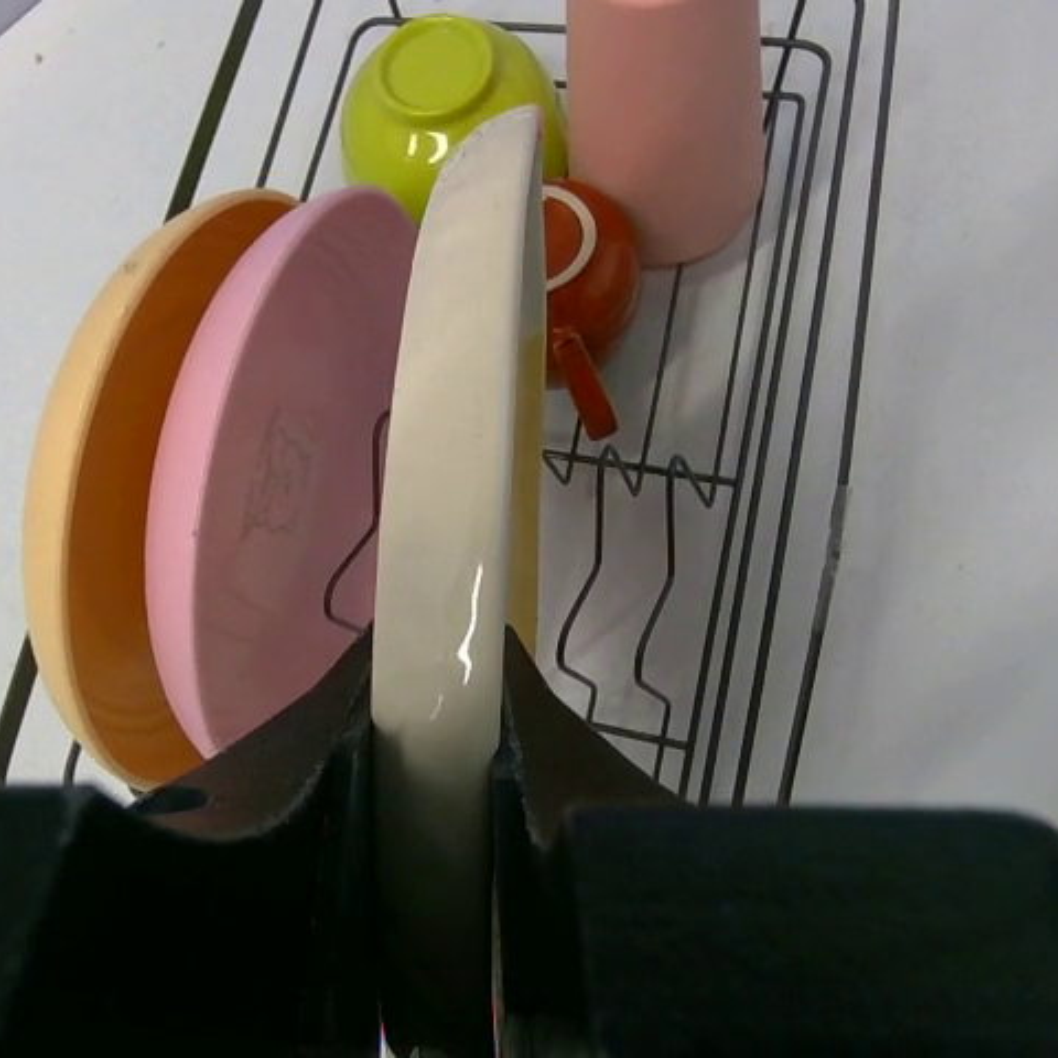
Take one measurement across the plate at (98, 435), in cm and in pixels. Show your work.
True size ≈ 14.5 cm
Edges: (91, 754), (182, 215)
Apparent size = √((182 - 91)² + (754 - 215)²) = 547 px
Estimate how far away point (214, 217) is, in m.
0.232
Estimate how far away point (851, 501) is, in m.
0.368
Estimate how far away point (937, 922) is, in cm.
3.0
